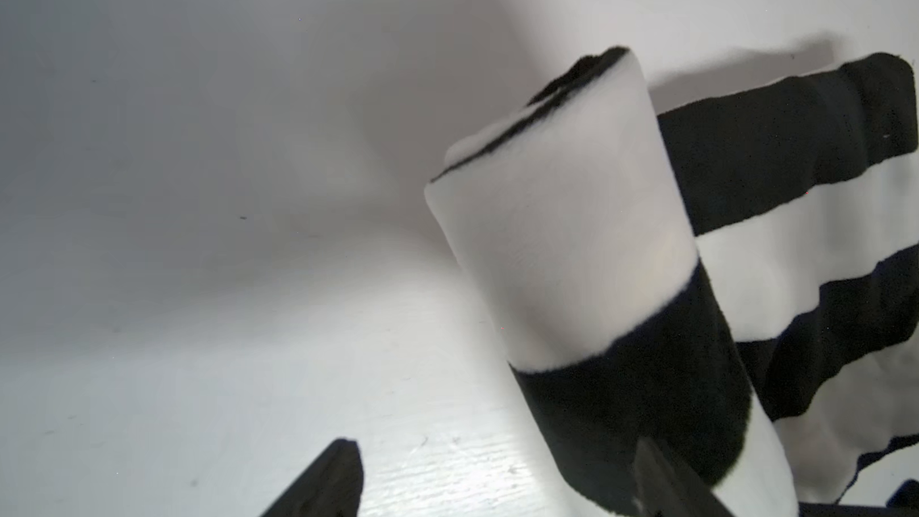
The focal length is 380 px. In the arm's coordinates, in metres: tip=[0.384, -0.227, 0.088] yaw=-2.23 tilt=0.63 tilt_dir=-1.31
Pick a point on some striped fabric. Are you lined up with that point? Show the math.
Striped fabric: at (688, 256)
Where the gripper would land if lowered vertically: (433, 368)
Error right in the picture ≈ 0.059 m
Error up in the picture ≈ 0.045 m
Picture right, in the arm's axes = (cos(yaw), sin(yaw)) = (cos(-2.23), sin(-2.23)) = (-0.612, -0.790)
Picture up, in the arm's axes = (-sin(yaw), cos(yaw)) = (0.790, -0.612)
Move = error right · picture right + error up · picture up = 0.059 · (-0.612, -0.790) + 0.045 · (0.790, -0.612) = (-0.001, -0.074) m
New position = tip + move = (0.384, -0.227) + (-0.001, -0.074) = (0.383, -0.301) m
Distance to move = √((-0.001)² + (-0.074)²) = 0.074 m
Lined up (within 0.02 m)? 0.074 ≥ 0.02, so no
